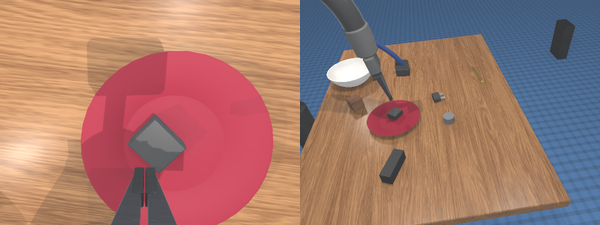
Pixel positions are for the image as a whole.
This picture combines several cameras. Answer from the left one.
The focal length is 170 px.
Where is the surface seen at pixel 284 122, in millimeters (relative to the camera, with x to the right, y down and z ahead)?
(129, 10, 163)

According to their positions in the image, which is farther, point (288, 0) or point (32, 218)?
point (32, 218)

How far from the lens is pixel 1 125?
0.175 meters

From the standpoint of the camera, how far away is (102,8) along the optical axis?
0.501ft

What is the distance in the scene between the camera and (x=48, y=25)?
15.7 centimetres

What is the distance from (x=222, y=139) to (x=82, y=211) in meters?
0.169

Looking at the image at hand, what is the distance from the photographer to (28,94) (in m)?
0.169

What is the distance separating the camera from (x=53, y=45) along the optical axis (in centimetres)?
16.0

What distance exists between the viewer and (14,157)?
181mm

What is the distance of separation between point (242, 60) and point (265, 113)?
0.052m

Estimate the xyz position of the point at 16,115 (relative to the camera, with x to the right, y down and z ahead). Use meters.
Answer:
(-0.136, 0.003, 0.173)

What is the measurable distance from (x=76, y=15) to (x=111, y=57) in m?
0.049

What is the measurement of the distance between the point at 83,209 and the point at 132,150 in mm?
91

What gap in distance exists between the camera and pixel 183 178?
172 mm

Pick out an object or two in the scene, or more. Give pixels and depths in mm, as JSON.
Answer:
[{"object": "block", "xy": [157, 144], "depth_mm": 147}, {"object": "plate", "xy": [198, 118], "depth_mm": 162}]

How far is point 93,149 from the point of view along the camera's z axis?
0.527 feet

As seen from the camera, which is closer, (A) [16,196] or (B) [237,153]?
(B) [237,153]
